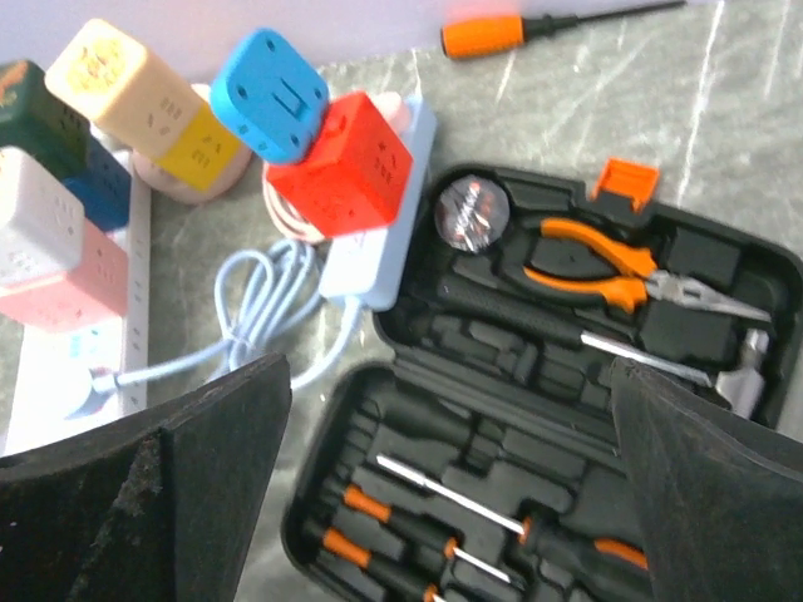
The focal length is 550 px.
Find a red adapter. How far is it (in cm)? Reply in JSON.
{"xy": [343, 187], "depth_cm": 31.6}
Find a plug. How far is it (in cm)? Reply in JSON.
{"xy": [269, 87], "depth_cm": 29.0}
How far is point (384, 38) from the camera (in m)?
0.451
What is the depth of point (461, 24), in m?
0.424
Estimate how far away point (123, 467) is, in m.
0.080
